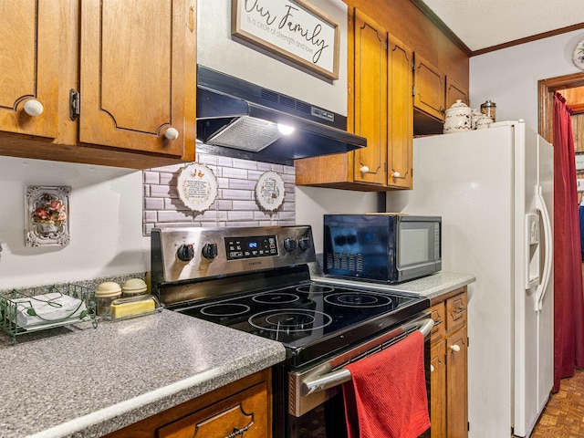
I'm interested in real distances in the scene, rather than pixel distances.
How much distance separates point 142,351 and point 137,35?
768 millimetres

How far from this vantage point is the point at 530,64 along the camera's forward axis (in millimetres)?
2943

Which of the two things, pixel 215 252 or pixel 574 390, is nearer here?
pixel 215 252

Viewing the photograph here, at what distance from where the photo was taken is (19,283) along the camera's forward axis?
1.13 metres

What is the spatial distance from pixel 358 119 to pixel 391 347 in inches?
43.2

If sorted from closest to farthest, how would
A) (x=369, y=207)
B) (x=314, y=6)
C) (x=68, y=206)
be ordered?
(x=68, y=206)
(x=314, y=6)
(x=369, y=207)

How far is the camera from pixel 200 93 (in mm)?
1198

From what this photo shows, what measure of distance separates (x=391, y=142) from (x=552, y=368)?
191 cm

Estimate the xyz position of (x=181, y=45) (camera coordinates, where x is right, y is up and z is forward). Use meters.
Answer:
(-0.31, 0.48, 1.10)

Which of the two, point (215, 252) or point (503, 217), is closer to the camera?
point (215, 252)

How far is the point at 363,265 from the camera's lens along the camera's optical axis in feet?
6.25

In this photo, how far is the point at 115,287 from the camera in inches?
46.4

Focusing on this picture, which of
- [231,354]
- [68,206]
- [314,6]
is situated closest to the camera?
[231,354]

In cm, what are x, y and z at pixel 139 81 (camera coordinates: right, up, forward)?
(-39, 35, 101)

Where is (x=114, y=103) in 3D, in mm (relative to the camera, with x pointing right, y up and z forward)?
(-429, 279, 961)

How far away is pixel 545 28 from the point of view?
2.80 metres

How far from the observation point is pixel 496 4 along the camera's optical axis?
8.18ft

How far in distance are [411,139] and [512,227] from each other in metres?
0.73

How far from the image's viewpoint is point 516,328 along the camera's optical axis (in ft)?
6.83

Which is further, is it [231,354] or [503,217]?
[503,217]

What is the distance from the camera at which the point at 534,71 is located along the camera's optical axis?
293 centimetres

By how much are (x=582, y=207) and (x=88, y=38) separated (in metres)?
4.46

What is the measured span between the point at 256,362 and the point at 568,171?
3195mm
